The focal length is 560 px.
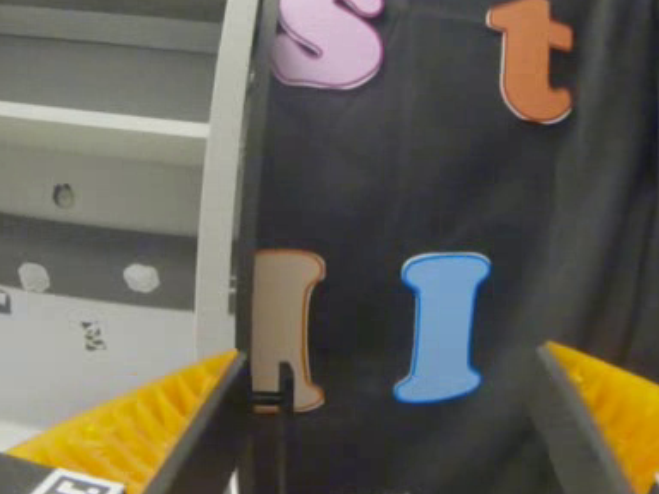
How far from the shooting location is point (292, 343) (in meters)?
0.822

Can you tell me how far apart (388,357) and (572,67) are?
2.241ft

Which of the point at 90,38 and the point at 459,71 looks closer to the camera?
the point at 90,38

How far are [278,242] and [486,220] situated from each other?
0.340 meters

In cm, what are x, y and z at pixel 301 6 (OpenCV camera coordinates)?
(-5.2, -43.2, 79.9)

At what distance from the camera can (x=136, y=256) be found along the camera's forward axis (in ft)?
2.622

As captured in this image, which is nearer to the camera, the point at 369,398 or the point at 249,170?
the point at 249,170

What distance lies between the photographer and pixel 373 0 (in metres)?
0.828

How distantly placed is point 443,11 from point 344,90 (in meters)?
0.260

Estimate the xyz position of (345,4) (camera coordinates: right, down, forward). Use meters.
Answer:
(0.021, -0.447, 0.817)

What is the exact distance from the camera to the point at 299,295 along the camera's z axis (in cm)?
82.0

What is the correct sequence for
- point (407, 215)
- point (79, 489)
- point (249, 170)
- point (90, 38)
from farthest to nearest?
point (407, 215), point (90, 38), point (249, 170), point (79, 489)

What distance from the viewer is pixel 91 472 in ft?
0.321

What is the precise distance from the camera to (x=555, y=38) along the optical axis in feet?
2.942

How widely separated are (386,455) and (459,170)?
56.1 centimetres

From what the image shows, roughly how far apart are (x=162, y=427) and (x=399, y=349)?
0.774 meters

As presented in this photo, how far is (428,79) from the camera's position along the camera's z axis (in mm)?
854

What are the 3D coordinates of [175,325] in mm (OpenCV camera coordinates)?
(-234, 143, 821)

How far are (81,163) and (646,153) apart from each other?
0.998m

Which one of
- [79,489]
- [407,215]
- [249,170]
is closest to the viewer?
[79,489]

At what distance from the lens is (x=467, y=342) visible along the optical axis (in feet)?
2.917

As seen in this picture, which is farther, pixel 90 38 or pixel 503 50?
pixel 503 50

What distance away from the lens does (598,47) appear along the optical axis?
2.974 ft
